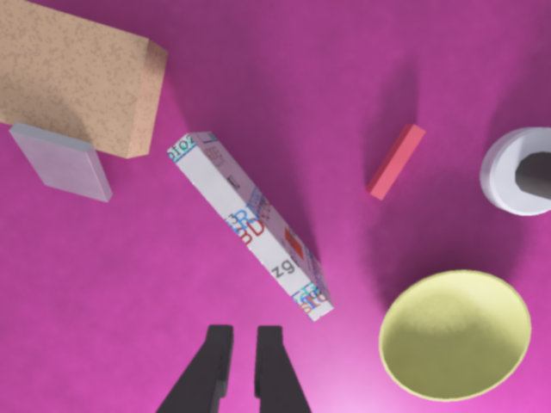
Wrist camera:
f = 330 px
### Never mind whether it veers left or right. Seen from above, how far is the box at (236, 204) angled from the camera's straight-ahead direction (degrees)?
43

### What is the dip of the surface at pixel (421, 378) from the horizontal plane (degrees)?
51

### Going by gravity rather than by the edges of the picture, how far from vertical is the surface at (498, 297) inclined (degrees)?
41

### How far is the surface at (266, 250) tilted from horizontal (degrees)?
0

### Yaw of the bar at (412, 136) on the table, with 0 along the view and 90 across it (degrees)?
25

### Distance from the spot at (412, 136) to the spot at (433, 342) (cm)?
25.3

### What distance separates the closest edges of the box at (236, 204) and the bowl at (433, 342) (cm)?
7.4

